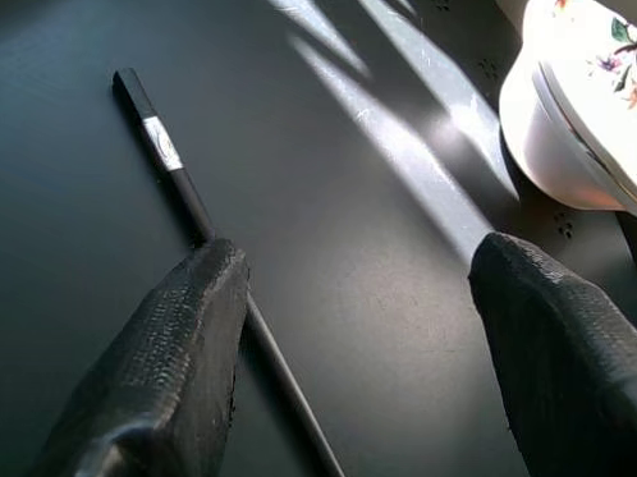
the loose chopstick at x=204, y=221 depth from viewpoint: 18.1 cm
camera depth of the point at x=180, y=281: 7.8 cm
the point at x=447, y=267 minus the point at x=44, y=247 depth: 10.4 cm
lens-to-point at x=585, y=59 distance: 32.2 cm
the point at x=229, y=351 camera depth: 8.4 cm
estimated depth of the point at x=60, y=91: 17.4 cm
the point at x=23, y=159 depth: 15.9 cm
